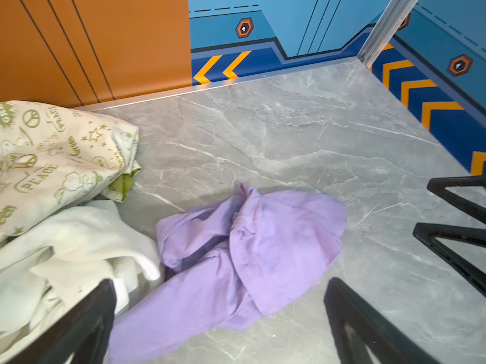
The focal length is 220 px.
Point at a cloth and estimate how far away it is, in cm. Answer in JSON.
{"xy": [248, 249], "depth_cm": 31.0}
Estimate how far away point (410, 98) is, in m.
0.644
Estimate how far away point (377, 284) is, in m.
0.368
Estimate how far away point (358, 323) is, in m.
0.077
